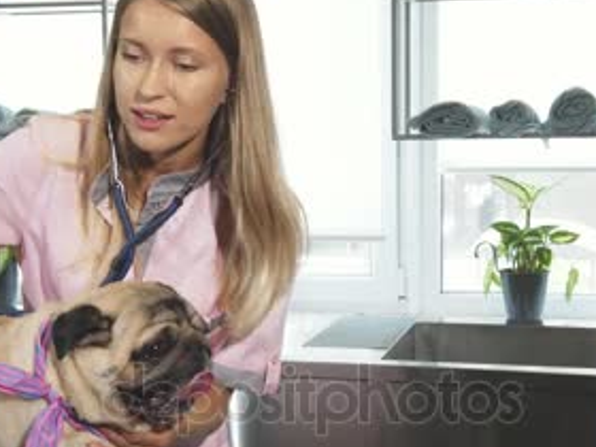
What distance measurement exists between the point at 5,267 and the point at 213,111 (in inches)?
83.4

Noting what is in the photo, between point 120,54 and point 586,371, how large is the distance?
1521mm

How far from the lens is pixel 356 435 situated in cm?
276

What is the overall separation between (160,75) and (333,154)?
2.23m

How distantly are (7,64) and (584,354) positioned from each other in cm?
182

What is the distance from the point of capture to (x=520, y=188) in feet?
11.2

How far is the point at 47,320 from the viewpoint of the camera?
50.0 inches

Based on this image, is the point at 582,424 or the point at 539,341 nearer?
the point at 582,424

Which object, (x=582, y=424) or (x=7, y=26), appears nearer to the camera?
(x=582, y=424)

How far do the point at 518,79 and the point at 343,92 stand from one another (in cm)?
53

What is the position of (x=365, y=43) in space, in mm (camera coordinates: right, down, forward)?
(189, -505, 3589)

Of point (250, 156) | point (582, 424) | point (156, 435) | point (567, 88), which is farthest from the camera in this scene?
point (567, 88)

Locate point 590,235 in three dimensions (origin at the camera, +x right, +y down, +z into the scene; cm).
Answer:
(80, 3, 348)

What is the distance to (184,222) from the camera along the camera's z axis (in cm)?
156

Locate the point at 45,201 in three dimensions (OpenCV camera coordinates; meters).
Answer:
(-0.31, -0.03, 1.58)

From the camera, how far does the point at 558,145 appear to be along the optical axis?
137 inches

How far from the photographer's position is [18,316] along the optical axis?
4.55 feet

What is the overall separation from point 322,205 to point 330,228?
7cm

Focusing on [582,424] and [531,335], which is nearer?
[582,424]

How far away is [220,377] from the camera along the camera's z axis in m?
1.54

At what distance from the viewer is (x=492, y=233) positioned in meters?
3.56

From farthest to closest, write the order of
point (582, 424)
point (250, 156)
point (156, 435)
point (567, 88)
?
1. point (567, 88)
2. point (582, 424)
3. point (250, 156)
4. point (156, 435)

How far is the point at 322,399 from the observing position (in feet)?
9.11
